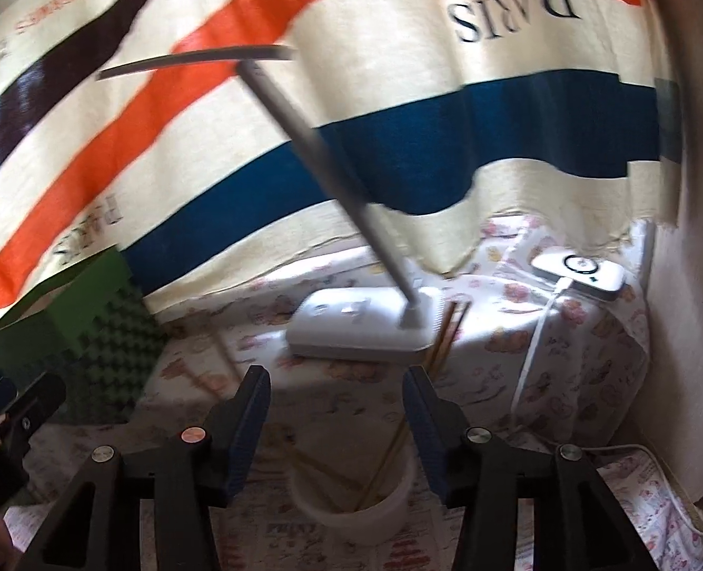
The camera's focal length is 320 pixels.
Say the depth of the point at 492,31. [cm] Tell me briefly.
Answer:
That's 16.5 cm.
distance camera the white cup at pixel 348,502
[cm] Tell me briefly.
Answer:
Looks like 23.6 cm.
Estimate the camera's range to the point at 404,558. [cm] Tell me briefly.
Answer:
It's roughly 20.8 cm from the lens.
Could you estimate how far the point at 303,364 is from the camera (cm)? Tell me briefly.
Answer:
It's about 26.3 cm away.
How far off is the point at 416,357 from whoever took this picture (cm)? Tell me briefly.
Answer:
Looks like 22.9 cm.
Guess how far the point at 548,79 is from the lens. [cm] Tell me briefly.
Answer:
I'd say 13.6 cm.
the depth at the point at 482,31 (cm)? Tell me briefly.
Answer:
Roughly 17.1 cm.
depth from camera for the point at 412,157
[cm] Tell me briefly.
Answer:
Looks like 17.1 cm.
